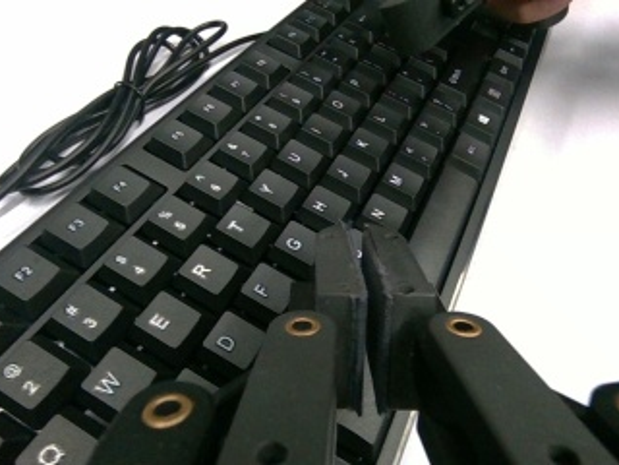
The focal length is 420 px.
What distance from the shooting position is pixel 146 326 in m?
0.12

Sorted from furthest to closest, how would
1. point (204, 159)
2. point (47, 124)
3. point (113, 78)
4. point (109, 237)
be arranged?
point (113, 78) > point (47, 124) > point (204, 159) > point (109, 237)

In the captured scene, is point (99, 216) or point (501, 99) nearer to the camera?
point (99, 216)

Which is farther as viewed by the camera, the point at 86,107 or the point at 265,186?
the point at 86,107

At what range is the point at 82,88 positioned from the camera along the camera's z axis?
0.19 metres

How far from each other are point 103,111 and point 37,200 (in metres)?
0.05

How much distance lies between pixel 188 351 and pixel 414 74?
162 millimetres

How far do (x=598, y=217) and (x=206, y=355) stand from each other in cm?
18.5

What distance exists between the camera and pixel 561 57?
0.27 m

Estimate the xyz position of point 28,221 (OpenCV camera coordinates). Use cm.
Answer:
(-10.1, -0.4, 15.2)

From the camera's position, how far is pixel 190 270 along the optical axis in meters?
0.13

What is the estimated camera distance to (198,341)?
119 mm

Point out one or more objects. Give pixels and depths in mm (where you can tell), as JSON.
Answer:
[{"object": "cable", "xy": [103, 107]}, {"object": "keyboard", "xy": [229, 204], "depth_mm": 146}]

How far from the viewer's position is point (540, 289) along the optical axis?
0.541ft

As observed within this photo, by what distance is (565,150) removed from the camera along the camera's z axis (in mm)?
217

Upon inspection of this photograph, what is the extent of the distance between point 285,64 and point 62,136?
9.8 cm

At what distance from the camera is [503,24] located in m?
0.25

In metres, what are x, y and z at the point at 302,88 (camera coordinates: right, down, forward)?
(-0.003, -0.064, 0.186)
